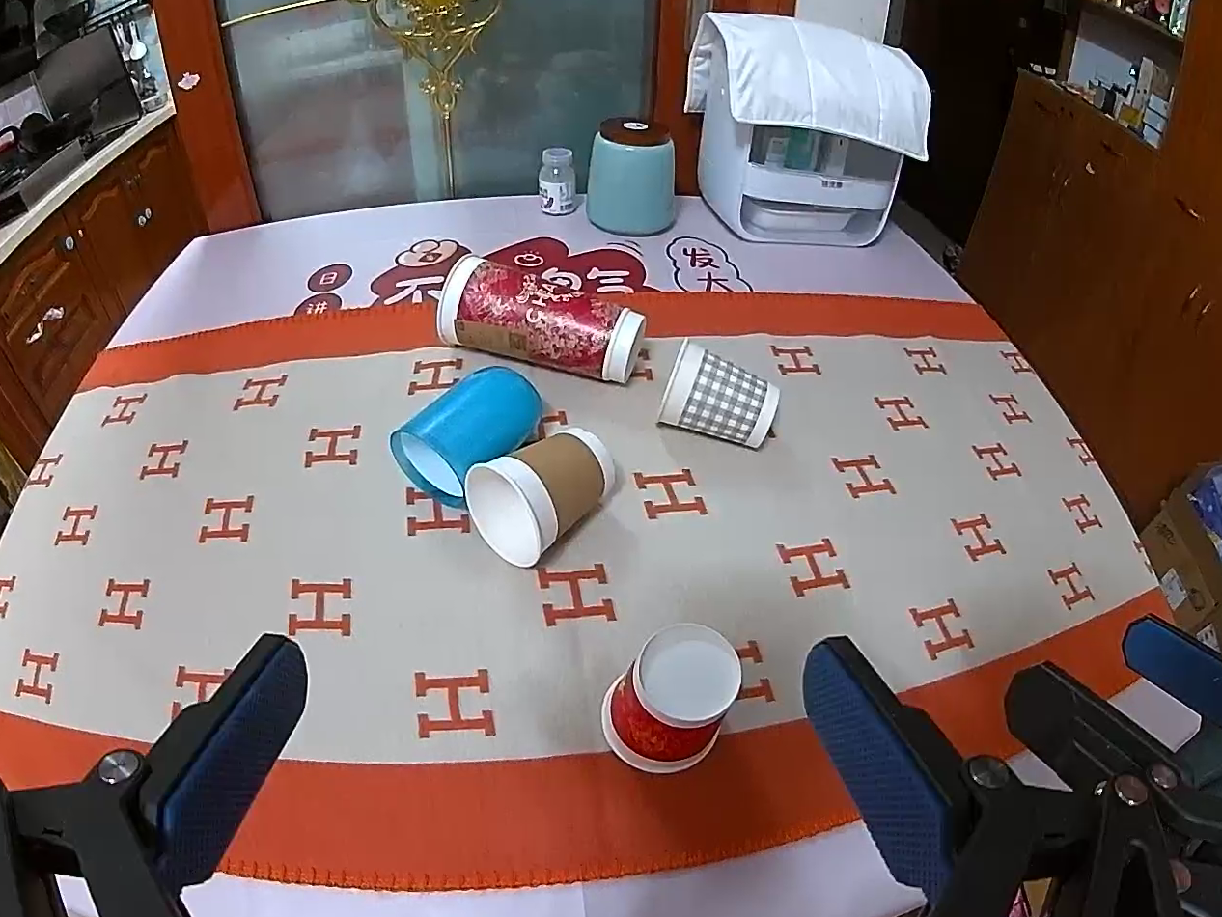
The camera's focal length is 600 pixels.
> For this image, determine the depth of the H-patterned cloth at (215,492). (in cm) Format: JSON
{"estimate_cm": 43.0}
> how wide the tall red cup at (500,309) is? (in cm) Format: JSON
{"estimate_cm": 7.1}
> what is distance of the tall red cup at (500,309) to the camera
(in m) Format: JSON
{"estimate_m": 0.478}
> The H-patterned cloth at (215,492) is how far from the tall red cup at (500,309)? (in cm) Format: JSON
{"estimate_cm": 28.0}
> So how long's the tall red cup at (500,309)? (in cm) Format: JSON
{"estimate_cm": 17.3}
